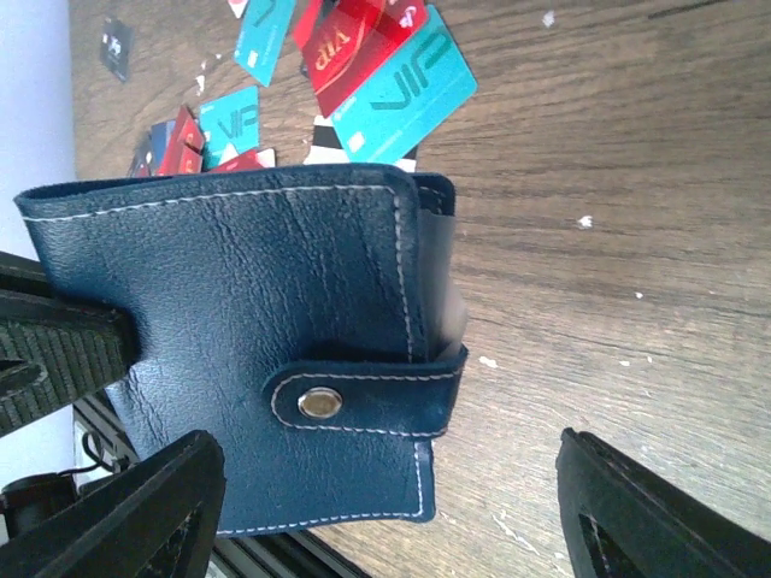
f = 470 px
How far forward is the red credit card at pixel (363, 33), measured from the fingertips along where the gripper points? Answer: 0.223 m
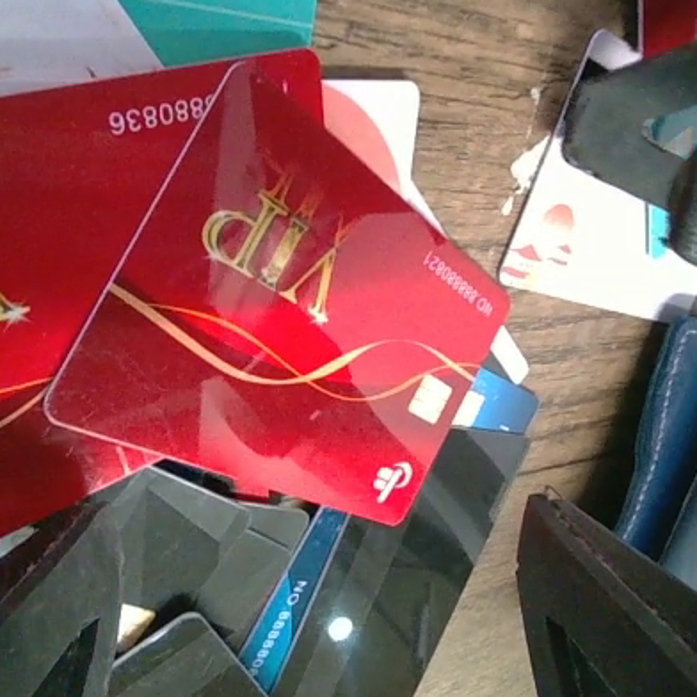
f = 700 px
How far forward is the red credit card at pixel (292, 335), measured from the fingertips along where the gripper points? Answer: 0.027 m
